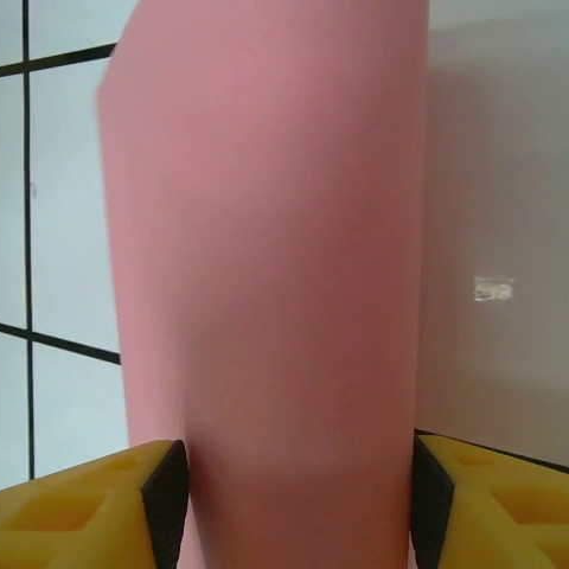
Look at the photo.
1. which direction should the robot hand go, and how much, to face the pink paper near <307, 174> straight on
Move 0.1 in to the right and 2.2 in up to align with the pink paper.
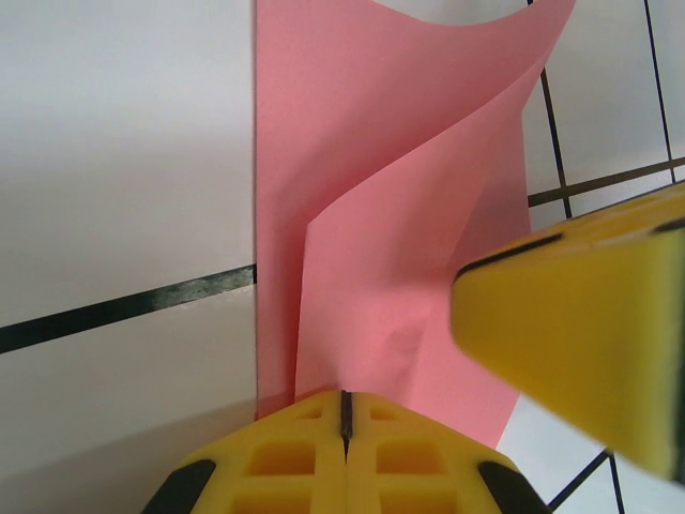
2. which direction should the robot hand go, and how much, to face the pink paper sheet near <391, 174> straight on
Move 0.4 in to the right and 1.7 in up to align with the pink paper sheet.
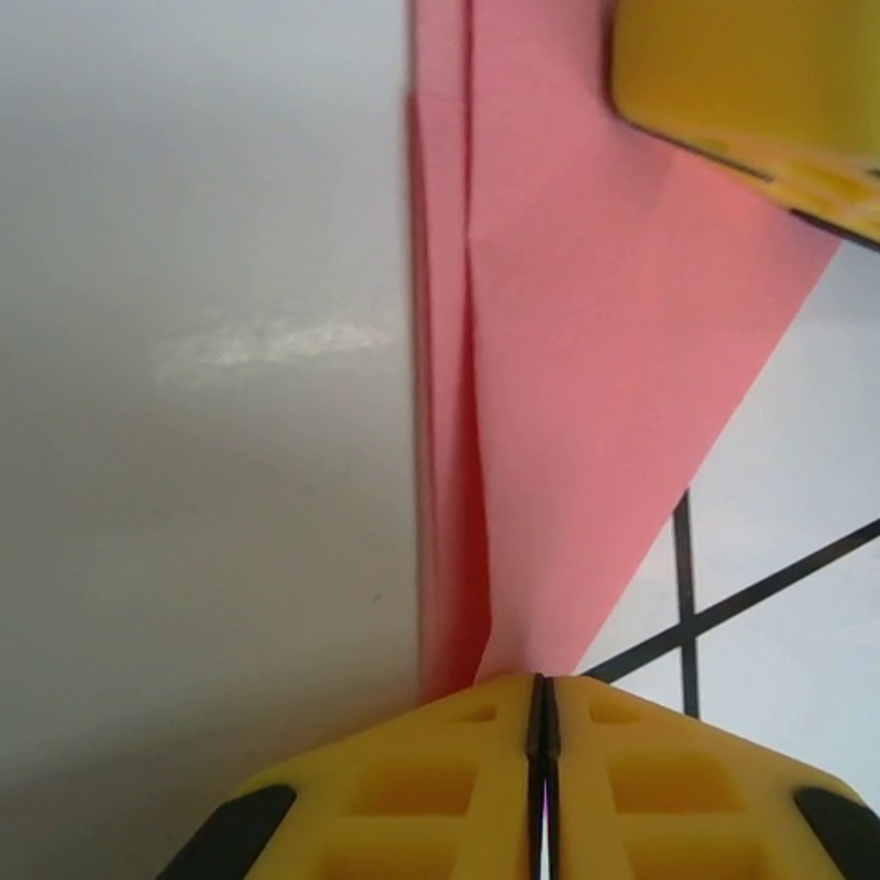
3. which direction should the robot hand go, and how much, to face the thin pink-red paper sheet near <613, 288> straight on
Move 0.4 in to the right and 1.9 in up to align with the thin pink-red paper sheet.
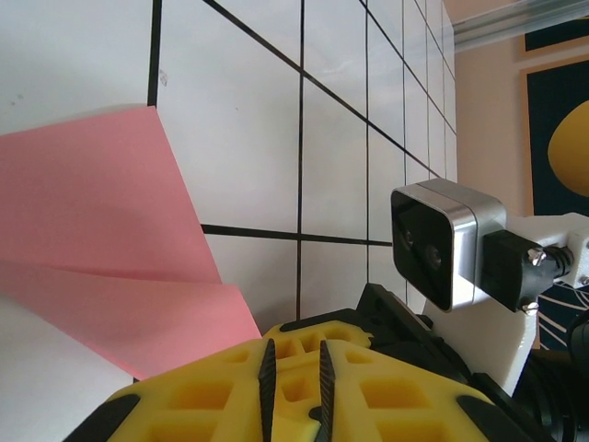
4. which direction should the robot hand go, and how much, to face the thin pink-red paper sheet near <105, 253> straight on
Move 2.4 in to the left and 0.5 in up to align with the thin pink-red paper sheet near <105, 253>.
